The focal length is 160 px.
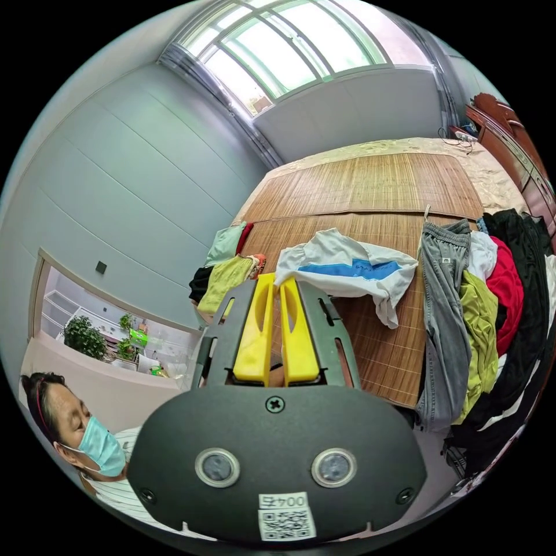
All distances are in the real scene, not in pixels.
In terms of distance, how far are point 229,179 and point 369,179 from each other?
181.4 cm

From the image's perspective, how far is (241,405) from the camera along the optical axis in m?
0.043

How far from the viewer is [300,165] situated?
1310mm

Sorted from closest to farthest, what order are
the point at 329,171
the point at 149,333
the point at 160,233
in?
the point at 329,171 < the point at 160,233 < the point at 149,333

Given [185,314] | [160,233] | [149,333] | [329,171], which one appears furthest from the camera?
[149,333]

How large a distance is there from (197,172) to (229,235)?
1.183 metres

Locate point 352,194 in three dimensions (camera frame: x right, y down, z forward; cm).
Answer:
(41.6, -48.9, 79.0)

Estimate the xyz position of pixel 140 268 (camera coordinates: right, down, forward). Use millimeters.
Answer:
(-1410, -127, 1281)

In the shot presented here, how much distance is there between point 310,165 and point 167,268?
175.5 cm

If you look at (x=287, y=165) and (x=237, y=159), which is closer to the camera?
(x=287, y=165)

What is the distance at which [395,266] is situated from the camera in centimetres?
48.5

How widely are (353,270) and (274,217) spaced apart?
2.367 feet

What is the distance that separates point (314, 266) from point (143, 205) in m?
1.760

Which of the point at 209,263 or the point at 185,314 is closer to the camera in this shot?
the point at 209,263

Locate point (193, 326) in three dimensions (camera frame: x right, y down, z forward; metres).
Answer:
(-1.081, 0.568, 1.818)

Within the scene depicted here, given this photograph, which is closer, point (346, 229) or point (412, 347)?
point (412, 347)

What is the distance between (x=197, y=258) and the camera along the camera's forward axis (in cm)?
176.5

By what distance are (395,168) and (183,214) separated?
1985 millimetres

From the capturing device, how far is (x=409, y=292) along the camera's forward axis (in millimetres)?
454

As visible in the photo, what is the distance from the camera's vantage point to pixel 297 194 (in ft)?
3.542

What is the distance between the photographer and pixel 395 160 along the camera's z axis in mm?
717

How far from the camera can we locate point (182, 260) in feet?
5.326

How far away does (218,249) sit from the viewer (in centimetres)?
115.5
